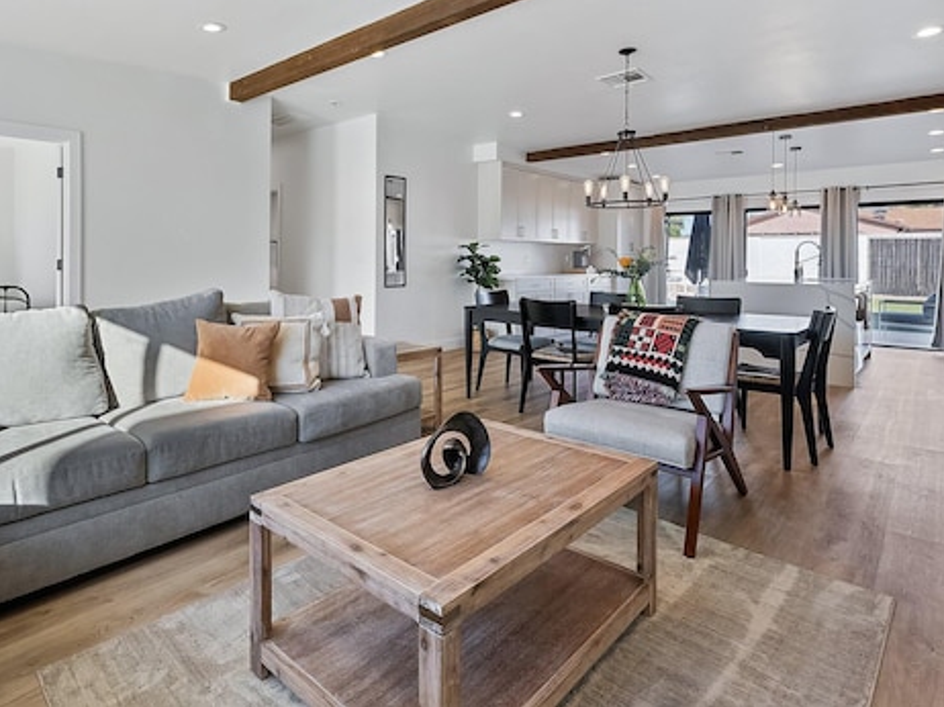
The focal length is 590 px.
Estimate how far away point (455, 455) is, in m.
1.92
